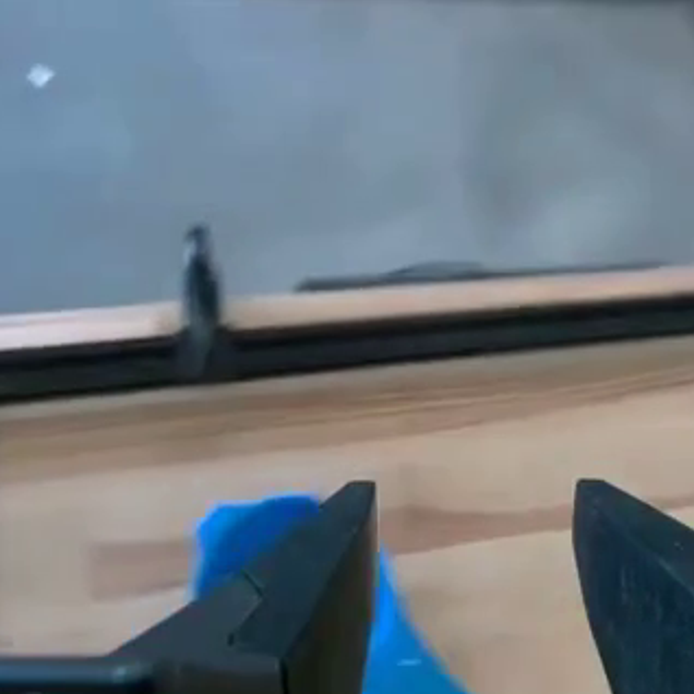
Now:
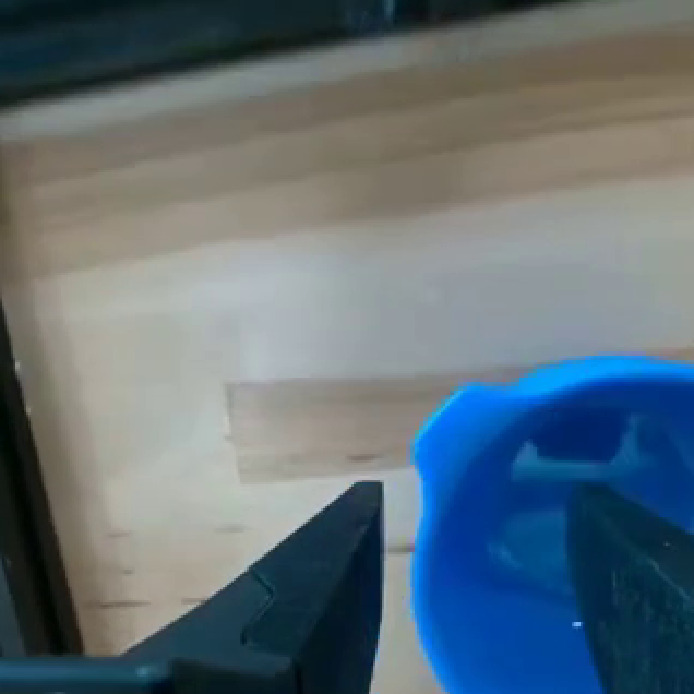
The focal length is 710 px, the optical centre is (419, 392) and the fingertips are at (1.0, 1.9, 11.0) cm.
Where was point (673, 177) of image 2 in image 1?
[319, 447]
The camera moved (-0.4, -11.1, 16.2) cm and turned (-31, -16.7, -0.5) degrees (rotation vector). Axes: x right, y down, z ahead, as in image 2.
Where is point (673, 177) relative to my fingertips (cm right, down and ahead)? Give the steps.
Match in image 1: (319, 447)
Lens distortion: small
Corrected for the turn = (319, 447) rotated by (31, 16.7, 0.5) degrees = (535, 33)
Disparity in y = 33 − 177 = -144 px
Pixels from centre = 33 − 392 = -359 px
Depth = (focal length × move down − pixels from centre × move ahead) ÷ disparity = (710 × (-11.1) − (-359) × 16.2) ÷ (-144) = (-7881 − (-5815.8)) ÷ (-144) = -2065.2 ÷ (-144) = 14.3 cm
Right of the camera = (x − centre x) × depth ÷ focal length = (673 − 419) × 14.3 ÷ 710 = 5.1 cm
Down from the camera = (y − centre y) × depth ÷ focal length = (177 − 392) × 14.3 ÷ 710 = -4.3 cm
From the fingertips = (right, down, depth) − fingertips = (5.1, -4.3, 14.3) − (1.0, 1.9, 11.0) = (4.1, -6.2, 3.3) cm
Would the fingertips close on that exact spot? no
